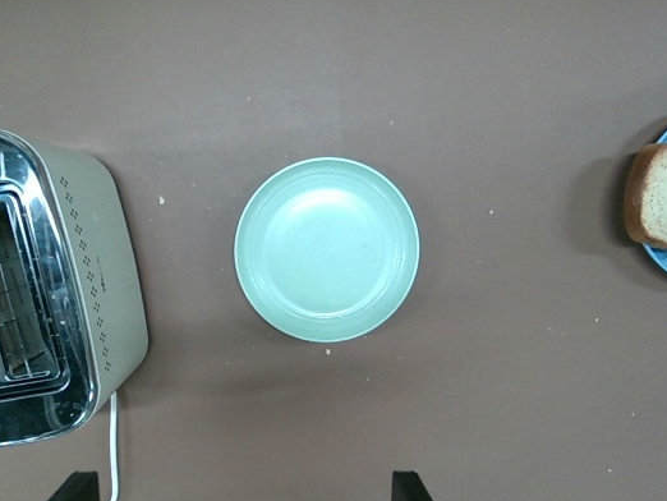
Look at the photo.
the depth move for the toaster to reach the mint-green plate located at (327, 238), relative to the camera, is farther
The toaster, compared to the mint-green plate located at (327, 238), appears on the left side in the image.
Gripper direction (vertical, image) to get away from the toaster: down.
